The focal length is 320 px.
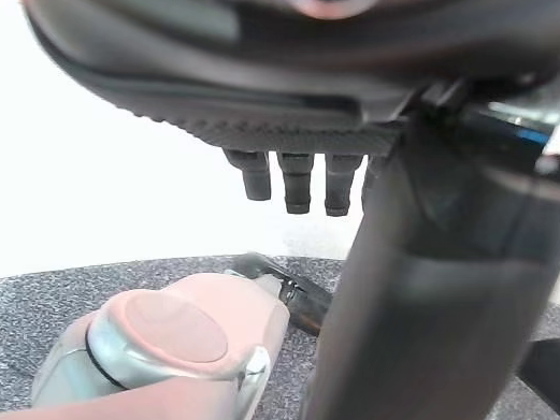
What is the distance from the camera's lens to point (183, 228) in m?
0.527

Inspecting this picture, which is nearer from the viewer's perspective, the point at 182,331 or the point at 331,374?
the point at 331,374

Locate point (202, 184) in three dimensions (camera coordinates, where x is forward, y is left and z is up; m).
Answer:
(0.538, 0.122, 0.039)

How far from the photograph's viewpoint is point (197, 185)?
538 mm

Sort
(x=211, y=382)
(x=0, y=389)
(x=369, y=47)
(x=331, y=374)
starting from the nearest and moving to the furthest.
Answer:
(x=369, y=47)
(x=331, y=374)
(x=211, y=382)
(x=0, y=389)

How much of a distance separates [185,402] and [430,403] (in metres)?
0.123

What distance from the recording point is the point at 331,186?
191 millimetres

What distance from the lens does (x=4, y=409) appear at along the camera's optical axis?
46.8cm

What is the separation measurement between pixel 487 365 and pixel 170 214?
51.9 centimetres

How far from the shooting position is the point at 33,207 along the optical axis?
0.518 m

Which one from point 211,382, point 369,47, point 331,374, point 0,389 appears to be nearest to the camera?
point 369,47

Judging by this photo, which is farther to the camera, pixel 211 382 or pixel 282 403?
pixel 282 403

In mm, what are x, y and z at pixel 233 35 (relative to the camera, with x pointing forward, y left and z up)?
(49, 6, 25)

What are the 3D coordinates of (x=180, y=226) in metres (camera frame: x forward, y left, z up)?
(0.527, 0.155, -0.027)

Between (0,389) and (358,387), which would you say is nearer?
(358,387)

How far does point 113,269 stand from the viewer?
50.6 centimetres

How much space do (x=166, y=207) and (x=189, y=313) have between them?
1.152 feet

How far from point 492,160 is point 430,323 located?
30mm

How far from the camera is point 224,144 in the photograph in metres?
0.085

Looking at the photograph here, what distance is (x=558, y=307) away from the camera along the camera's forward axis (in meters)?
0.526

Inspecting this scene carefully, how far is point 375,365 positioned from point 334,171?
124mm

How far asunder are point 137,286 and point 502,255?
528 mm

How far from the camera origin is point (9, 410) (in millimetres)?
468
